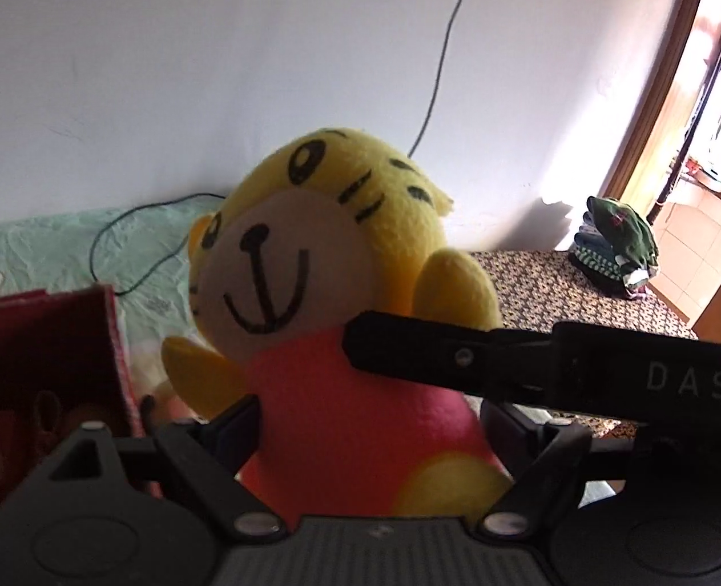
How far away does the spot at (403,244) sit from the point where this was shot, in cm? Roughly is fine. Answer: 12
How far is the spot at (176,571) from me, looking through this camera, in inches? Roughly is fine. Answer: 2
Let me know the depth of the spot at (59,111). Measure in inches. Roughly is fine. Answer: 17
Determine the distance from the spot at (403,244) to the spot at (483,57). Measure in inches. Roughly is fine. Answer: 30
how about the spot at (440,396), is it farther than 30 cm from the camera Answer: No
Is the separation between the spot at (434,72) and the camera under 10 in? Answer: No
